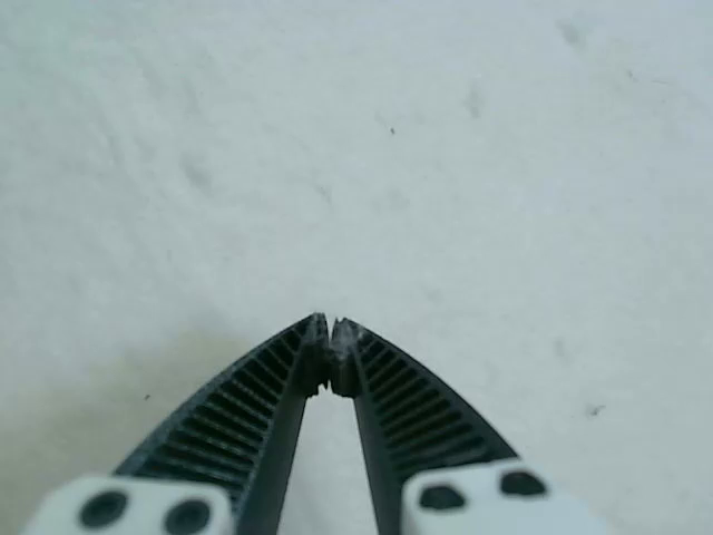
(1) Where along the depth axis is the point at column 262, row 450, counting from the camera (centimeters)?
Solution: 8.9 cm, roughly.
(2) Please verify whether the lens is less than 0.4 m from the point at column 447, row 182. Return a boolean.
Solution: true
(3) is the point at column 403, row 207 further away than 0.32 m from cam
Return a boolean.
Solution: false
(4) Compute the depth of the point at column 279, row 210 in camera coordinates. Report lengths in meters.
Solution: The camera is 0.157 m from the point at column 279, row 210.
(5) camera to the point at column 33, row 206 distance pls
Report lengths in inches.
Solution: Somewhere near 5.7 in.
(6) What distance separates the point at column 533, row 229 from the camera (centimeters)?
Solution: Estimated at 17.4 cm.
